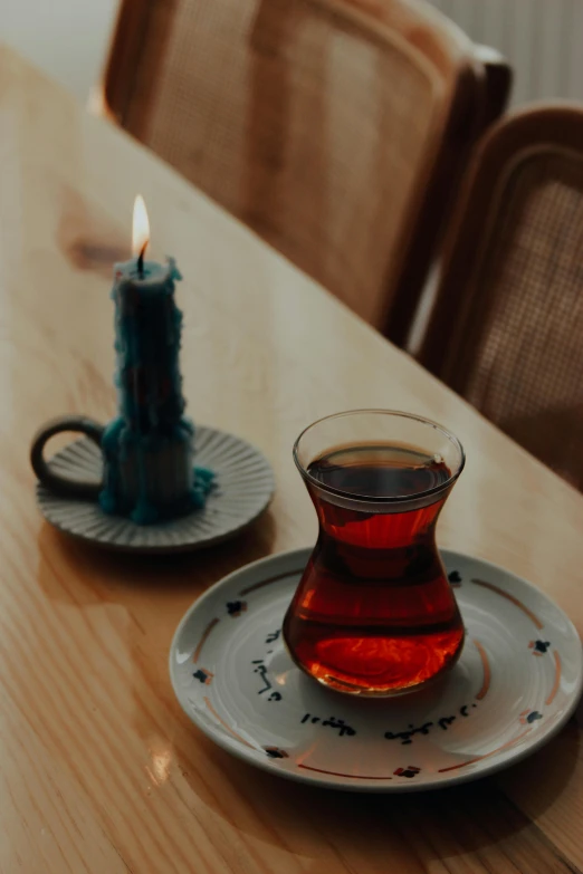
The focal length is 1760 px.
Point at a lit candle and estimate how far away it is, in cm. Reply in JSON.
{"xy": [149, 395], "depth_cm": 68.4}
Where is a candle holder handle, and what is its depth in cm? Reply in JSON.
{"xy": [50, 474], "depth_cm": 69.6}
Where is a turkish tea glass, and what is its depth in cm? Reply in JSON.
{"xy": [375, 555], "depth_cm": 59.2}
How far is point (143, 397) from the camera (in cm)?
68.5
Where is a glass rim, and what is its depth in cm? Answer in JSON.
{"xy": [375, 497], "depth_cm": 57.9}
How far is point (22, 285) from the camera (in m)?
0.897
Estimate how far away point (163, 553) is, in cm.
67.3
